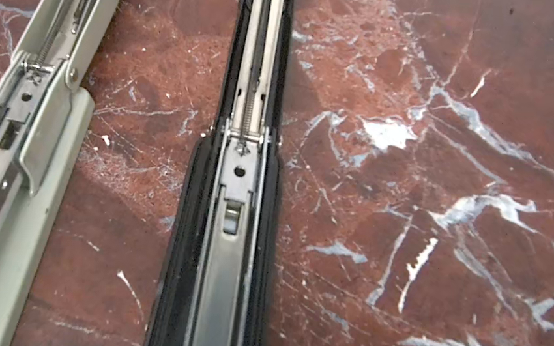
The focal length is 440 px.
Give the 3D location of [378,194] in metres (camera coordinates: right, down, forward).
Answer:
(0.038, 0.008, 0.189)

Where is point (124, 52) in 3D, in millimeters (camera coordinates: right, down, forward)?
(-72, -53, 195)

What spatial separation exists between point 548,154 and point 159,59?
0.562ft

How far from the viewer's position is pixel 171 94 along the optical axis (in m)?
0.190

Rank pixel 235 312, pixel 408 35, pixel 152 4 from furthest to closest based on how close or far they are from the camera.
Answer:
1. pixel 408 35
2. pixel 152 4
3. pixel 235 312

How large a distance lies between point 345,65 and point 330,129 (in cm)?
3.5

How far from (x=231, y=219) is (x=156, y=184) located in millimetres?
47

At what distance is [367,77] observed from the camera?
0.705 feet

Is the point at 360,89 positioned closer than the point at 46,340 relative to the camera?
No

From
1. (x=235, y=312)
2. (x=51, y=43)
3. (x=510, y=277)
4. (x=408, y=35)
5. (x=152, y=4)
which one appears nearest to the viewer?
(x=235, y=312)

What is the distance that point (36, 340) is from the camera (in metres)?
0.138

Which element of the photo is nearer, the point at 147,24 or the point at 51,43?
the point at 51,43

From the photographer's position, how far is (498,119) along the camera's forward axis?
0.218m

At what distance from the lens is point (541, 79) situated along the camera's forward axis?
0.233 metres

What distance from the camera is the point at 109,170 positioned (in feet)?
0.554

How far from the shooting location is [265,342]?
0.155 metres

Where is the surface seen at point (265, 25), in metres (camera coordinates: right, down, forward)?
(-0.006, -0.056, 0.181)

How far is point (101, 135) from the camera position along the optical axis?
0.572ft

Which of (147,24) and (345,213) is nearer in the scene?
(345,213)

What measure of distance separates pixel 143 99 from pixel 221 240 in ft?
0.271

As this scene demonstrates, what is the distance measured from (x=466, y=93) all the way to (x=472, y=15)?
0.048m

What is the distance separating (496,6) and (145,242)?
21.0 centimetres

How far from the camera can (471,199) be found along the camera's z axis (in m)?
0.197
